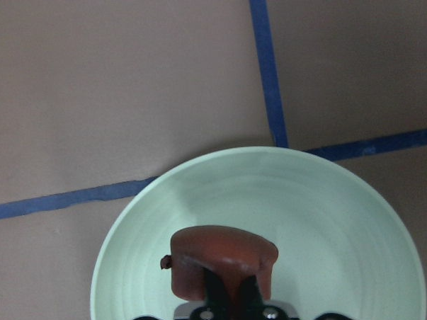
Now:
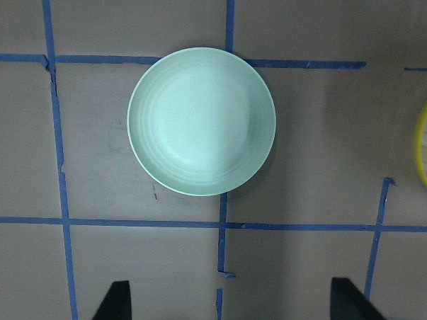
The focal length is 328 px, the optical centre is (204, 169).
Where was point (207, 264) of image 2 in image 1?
out of view
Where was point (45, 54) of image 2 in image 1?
out of view
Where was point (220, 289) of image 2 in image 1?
out of view
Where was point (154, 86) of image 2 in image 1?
[141, 244]
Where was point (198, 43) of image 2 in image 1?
[213, 147]
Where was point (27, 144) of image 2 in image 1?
out of view
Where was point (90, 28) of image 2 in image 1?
[6, 160]
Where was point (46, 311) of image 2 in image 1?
out of view
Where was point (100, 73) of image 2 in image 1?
[39, 235]
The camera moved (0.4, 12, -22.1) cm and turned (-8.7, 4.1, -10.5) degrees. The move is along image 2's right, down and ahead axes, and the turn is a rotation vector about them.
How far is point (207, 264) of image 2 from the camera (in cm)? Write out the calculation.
In image 1: out of view, so can't triangulate
Depth ≈ 52.7 cm
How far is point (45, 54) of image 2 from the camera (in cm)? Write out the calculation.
In image 1: out of view, so can't triangulate
Depth ≈ 44.2 cm
